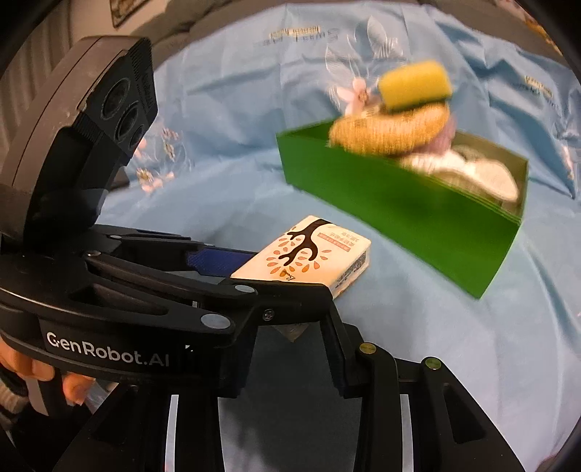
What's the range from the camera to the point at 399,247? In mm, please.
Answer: Depth: 171 mm.
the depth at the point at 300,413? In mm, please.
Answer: 97 mm or so.
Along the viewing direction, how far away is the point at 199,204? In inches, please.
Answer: Close to 12.4 in.
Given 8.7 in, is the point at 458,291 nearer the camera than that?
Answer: Yes.
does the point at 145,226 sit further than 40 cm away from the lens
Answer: No.
